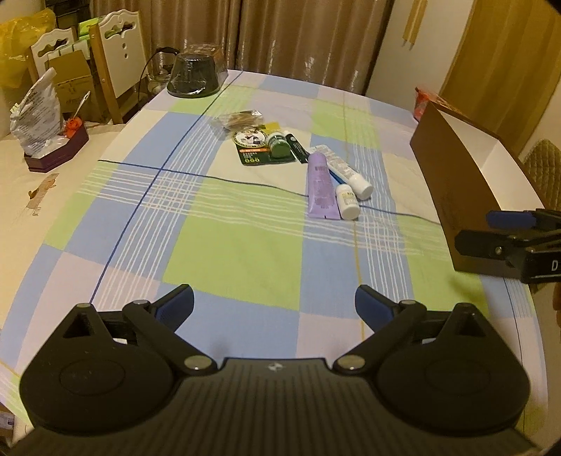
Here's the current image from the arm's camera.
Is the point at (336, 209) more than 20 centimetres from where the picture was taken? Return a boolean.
True

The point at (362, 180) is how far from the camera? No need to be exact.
About 35 centimetres from the camera.

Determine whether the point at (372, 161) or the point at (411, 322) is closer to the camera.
Pretty sure it's the point at (411, 322).

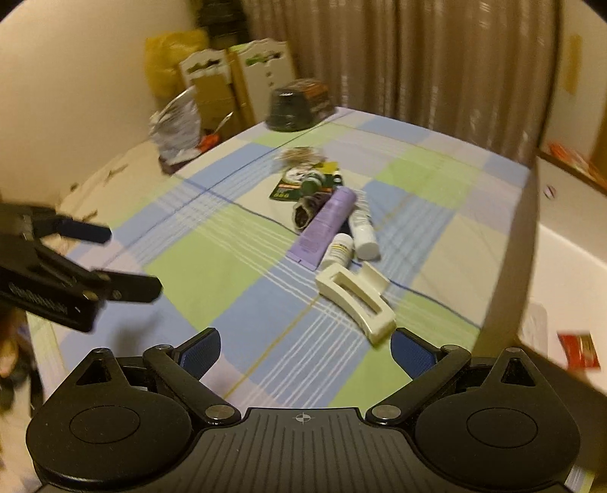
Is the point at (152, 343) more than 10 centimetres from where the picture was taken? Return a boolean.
True

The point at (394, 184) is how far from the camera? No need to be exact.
About 41 centimetres from the camera.

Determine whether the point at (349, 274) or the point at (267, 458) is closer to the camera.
Pretty sure it's the point at (267, 458).

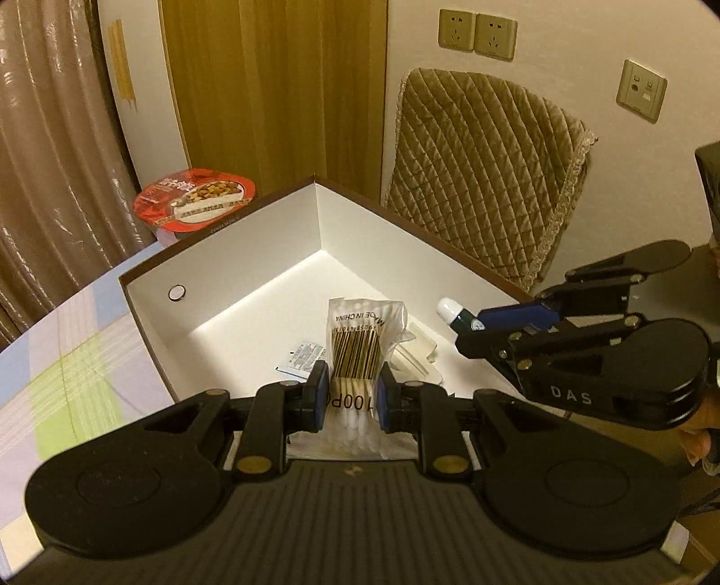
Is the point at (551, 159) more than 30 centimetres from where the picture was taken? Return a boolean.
True

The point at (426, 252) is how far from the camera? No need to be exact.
About 30 centimetres from the camera.

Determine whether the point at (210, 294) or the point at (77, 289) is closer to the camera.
Pretty sure it's the point at (210, 294).

